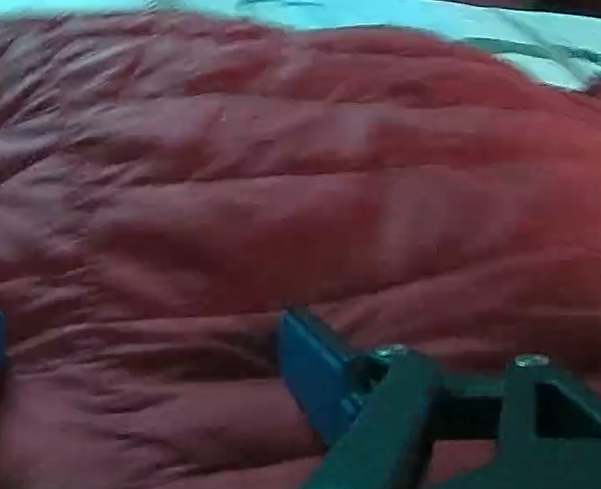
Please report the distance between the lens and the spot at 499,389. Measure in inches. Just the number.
4.0

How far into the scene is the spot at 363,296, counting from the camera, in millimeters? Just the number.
177

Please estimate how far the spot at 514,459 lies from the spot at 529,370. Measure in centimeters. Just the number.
2.7

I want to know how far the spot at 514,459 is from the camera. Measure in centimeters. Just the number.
7.5

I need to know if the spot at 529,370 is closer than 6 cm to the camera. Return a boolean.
false

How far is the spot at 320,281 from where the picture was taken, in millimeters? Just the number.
176

